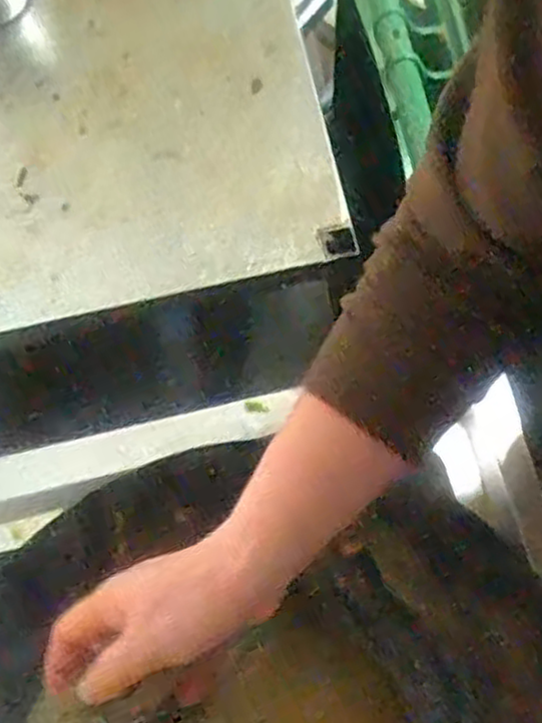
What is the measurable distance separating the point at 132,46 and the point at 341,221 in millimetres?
264

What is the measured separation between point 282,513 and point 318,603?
0.201 metres

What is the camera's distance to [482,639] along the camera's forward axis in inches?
22.01

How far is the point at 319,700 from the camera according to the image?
564 mm

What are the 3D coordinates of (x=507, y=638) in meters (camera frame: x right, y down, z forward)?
(0.187, 0.220, 0.552)

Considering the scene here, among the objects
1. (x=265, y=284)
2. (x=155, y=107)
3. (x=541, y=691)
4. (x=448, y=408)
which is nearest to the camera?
(x=448, y=408)

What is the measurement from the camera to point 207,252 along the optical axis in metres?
0.657

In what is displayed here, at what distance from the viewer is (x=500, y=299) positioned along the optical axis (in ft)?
1.368

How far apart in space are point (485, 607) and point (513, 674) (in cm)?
5.5

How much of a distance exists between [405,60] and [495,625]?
475 millimetres

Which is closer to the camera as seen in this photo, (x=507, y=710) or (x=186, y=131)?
(x=507, y=710)

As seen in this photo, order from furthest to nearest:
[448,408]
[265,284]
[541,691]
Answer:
[265,284], [541,691], [448,408]

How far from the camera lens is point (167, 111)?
725 mm

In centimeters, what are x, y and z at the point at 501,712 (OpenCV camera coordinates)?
(17.8, 27.2, 53.4)

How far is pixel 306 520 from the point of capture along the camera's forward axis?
423 millimetres

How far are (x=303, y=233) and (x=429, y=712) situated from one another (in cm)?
41.2

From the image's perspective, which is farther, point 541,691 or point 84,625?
point 541,691

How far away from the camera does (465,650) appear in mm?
559

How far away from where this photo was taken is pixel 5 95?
79.7 centimetres

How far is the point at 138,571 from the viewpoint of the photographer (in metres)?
0.440

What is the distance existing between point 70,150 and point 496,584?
1.806ft

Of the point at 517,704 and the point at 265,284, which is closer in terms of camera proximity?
the point at 517,704

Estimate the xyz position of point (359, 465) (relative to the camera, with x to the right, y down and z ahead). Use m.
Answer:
(0.052, 0.061, 0.424)
